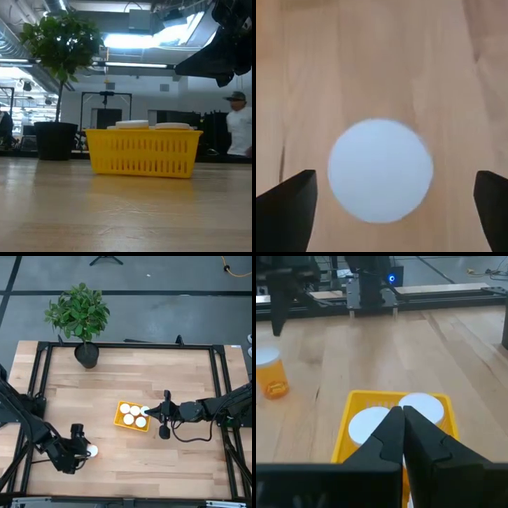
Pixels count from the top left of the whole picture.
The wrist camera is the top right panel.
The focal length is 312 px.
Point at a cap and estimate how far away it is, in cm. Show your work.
Location: (379, 168)
Edges: (339, 203), (420, 137)
Size in the image = √((420 - 339)² + (203 - 137)²) = 104 px
True size ≈ 4.4 cm
Distance = focal length · true size / size in the image = 312 · 4.4 / 104 = 13.2 cm
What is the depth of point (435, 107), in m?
0.21
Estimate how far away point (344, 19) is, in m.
0.23
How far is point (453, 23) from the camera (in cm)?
22.4
